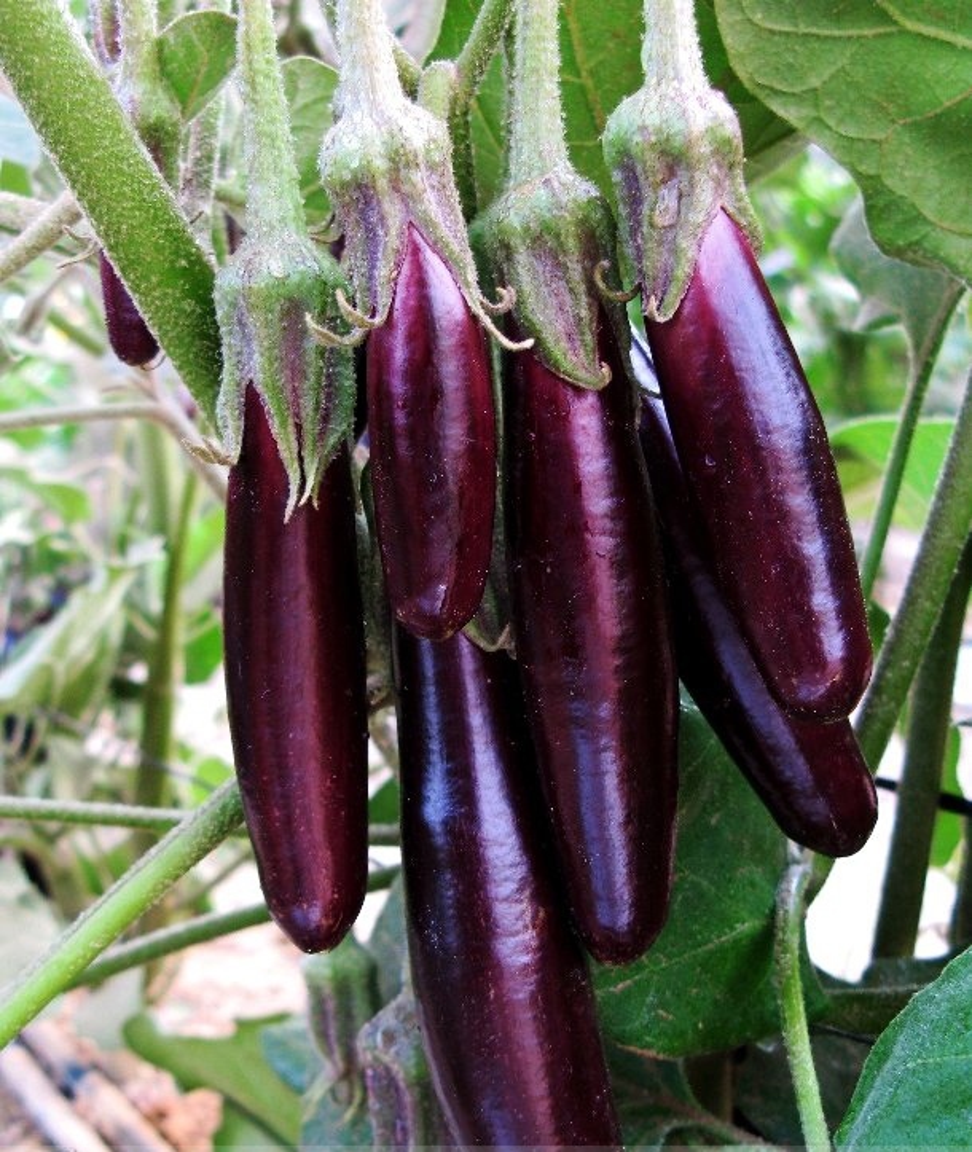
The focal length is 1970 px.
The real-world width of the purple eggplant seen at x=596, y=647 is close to three centimetres.
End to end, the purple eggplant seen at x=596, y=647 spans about thirteen centimetres.
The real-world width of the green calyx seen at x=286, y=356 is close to three centimetres.
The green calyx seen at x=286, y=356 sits forty-three centimetres from the camera.
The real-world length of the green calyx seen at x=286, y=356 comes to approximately six centimetres.
